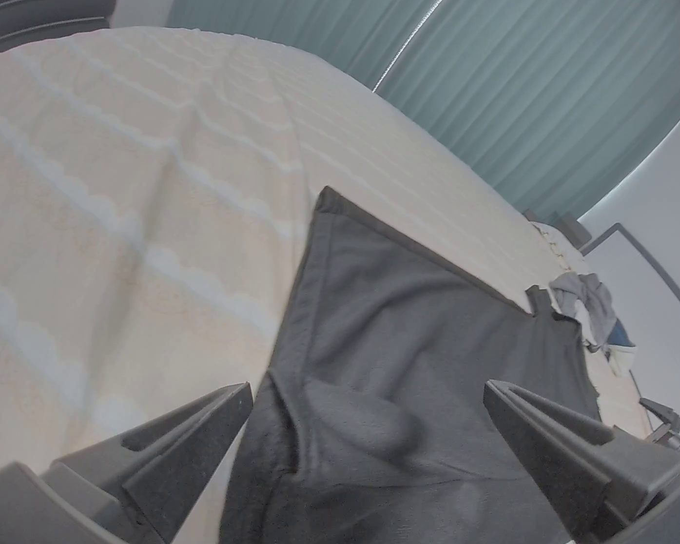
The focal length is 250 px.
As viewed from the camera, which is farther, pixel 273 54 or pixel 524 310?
pixel 273 54

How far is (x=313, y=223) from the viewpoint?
0.653ft

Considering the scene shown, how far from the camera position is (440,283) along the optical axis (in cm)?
24.2

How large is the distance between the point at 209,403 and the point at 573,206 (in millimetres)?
2227

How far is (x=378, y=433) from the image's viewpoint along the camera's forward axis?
0.120m

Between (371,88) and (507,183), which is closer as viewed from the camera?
(371,88)

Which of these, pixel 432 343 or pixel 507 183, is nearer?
pixel 432 343

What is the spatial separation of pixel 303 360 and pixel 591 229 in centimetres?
216.1

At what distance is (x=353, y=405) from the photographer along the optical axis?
0.404ft

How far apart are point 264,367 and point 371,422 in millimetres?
62

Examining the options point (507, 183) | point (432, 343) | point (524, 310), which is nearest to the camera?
point (432, 343)

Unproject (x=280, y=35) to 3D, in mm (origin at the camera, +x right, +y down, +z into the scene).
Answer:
(-394, -1406, 1156)

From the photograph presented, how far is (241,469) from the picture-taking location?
0.088 meters

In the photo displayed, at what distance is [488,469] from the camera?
0.429 feet

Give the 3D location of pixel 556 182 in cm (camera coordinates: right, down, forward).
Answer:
(145.7, -60.7, 129.2)

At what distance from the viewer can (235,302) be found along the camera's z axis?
13.5cm

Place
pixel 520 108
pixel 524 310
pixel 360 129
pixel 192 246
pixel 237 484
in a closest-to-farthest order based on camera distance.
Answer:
pixel 237 484 → pixel 192 246 → pixel 524 310 → pixel 360 129 → pixel 520 108

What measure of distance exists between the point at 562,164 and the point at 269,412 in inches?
78.33

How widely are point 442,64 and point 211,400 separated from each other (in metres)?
1.657

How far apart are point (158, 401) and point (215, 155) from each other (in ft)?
0.611

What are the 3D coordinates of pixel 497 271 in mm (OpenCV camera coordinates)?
(261, 0, 375)

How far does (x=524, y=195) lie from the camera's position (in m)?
1.423

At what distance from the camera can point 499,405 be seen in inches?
2.85
